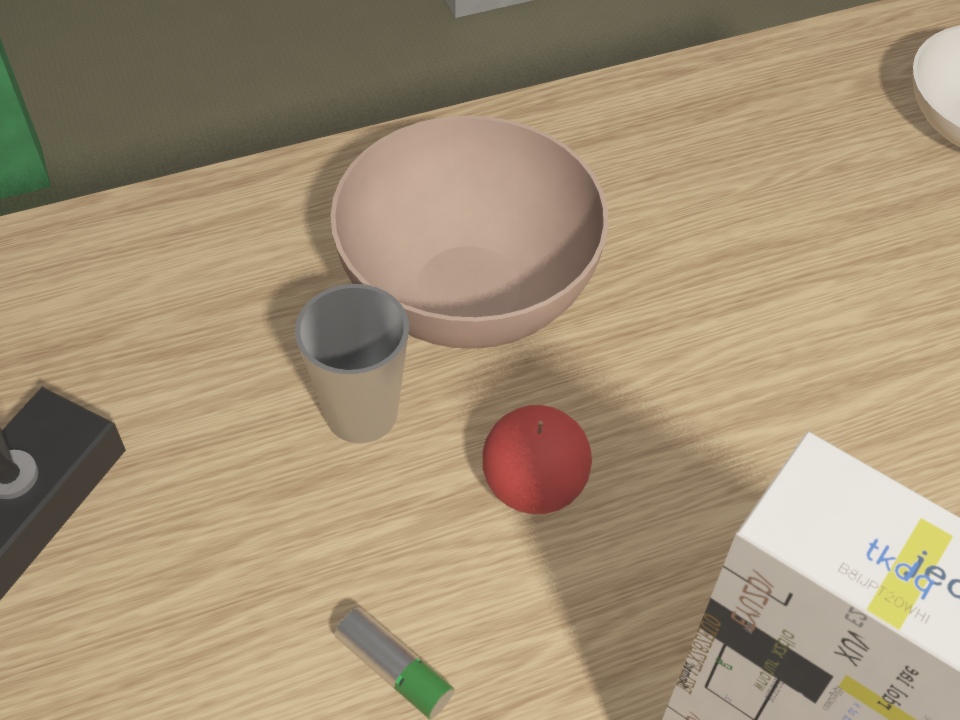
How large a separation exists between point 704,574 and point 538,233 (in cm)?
26.3

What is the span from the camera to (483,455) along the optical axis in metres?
0.709

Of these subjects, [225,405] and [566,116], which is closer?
[225,405]

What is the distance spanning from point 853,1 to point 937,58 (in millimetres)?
1586

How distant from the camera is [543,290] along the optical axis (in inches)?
32.05

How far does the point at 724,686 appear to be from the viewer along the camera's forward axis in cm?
49.0

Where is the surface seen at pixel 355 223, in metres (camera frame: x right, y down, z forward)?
(-0.082, -0.090, 0.800)

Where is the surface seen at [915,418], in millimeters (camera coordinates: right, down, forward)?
(276, 37, 771)

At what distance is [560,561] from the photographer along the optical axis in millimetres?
708

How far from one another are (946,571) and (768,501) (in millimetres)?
61

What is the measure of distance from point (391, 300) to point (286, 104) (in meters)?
1.582

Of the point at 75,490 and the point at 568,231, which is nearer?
the point at 75,490

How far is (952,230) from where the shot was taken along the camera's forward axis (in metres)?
0.866

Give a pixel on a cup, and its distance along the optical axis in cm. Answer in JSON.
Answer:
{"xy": [353, 343], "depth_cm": 74.7}

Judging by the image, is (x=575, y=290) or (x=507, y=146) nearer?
(x=575, y=290)

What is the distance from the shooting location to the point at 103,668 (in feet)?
2.185

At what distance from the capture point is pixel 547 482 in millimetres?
684

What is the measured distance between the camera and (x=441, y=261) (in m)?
0.836
